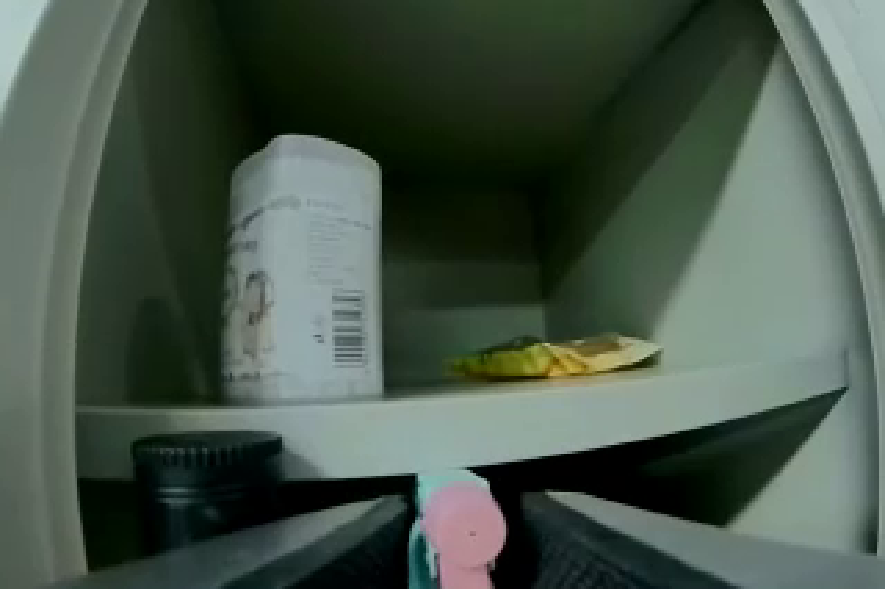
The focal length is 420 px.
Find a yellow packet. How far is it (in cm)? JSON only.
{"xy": [554, 360], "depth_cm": 28.0}
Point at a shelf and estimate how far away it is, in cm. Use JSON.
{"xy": [482, 416], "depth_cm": 11.4}
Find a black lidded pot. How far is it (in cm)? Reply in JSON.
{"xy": [203, 482], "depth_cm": 7.2}
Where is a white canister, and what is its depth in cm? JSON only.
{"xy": [302, 269], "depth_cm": 11.5}
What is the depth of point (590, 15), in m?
0.246
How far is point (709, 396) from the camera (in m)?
0.134
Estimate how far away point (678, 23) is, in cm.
25.0
